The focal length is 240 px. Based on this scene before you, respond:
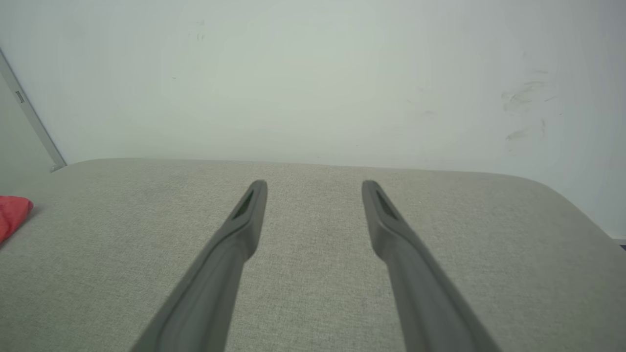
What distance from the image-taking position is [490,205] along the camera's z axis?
14.16 inches

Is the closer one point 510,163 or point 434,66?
point 434,66

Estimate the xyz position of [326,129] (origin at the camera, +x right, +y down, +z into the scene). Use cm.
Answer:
(3.9, -11.5, 62.5)

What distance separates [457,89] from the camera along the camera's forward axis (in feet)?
1.74

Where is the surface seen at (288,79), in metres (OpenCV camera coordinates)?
(-0.057, -0.228, 0.580)

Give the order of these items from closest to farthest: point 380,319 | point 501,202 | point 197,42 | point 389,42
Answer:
1. point 380,319
2. point 501,202
3. point 389,42
4. point 197,42

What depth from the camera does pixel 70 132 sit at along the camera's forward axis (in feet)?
2.58

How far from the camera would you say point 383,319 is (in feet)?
0.72

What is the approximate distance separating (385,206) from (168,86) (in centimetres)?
73.5

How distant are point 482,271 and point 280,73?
21.35 inches

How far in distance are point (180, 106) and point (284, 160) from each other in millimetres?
326

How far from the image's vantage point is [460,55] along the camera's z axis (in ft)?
1.63

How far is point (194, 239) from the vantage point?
1.028 feet

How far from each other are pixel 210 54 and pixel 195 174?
12.47 inches

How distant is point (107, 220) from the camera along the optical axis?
13.99 inches

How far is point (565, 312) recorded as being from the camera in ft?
0.71

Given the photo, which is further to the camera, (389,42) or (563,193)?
(563,193)

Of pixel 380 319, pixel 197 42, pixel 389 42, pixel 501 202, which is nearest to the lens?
pixel 380 319

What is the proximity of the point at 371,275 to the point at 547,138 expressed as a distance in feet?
1.97

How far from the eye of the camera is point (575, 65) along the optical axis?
0.46m

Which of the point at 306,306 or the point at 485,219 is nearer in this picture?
the point at 306,306

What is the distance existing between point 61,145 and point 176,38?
66.6cm

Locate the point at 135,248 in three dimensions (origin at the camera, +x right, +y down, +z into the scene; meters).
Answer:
(-0.229, 0.097, 0.304)
